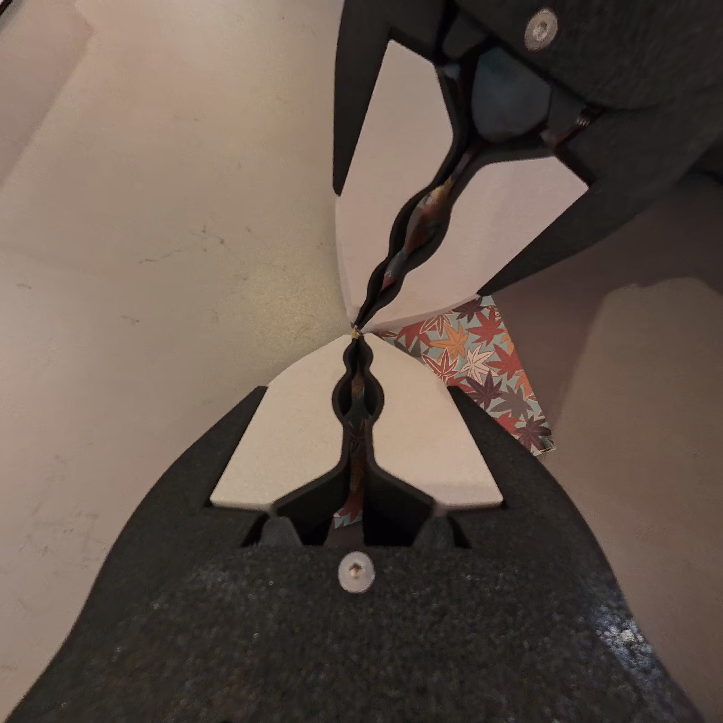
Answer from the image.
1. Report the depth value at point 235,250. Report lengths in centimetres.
15.3 cm
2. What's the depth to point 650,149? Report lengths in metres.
0.069 m
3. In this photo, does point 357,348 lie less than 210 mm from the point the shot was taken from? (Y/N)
Y
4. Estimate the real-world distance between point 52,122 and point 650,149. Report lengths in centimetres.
26.1 cm
